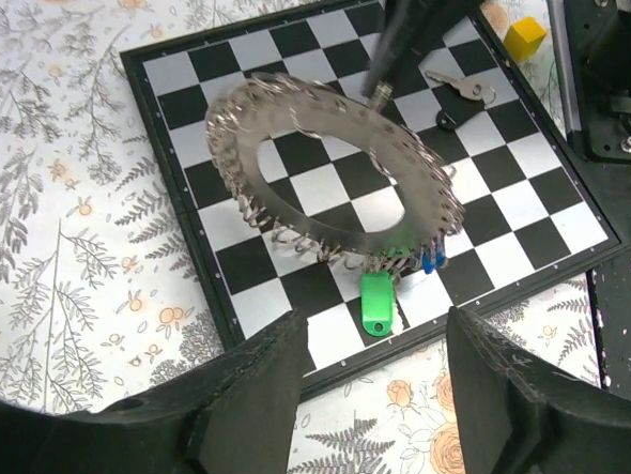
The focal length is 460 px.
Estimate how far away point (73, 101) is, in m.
0.378
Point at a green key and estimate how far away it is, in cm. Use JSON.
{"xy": [376, 288], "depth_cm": 32.0}
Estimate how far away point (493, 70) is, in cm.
41.0
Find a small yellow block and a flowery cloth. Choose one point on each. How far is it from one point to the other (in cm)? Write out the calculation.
Small yellow block: pixel (524, 36), depth ≈ 42.2 cm
Flowery cloth: pixel (67, 318), depth ≈ 32.2 cm
Gap across the image ≈ 43.2 cm
Depth gap = 42.2 − 32.2 = 10.0 cm
Distance = √(gap across the image² + depth gap²) = √(43.2² + 10.0²) = 44.3 cm
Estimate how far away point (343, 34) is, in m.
0.405
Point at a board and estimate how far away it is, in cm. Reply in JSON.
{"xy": [534, 238], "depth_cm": 36.0}
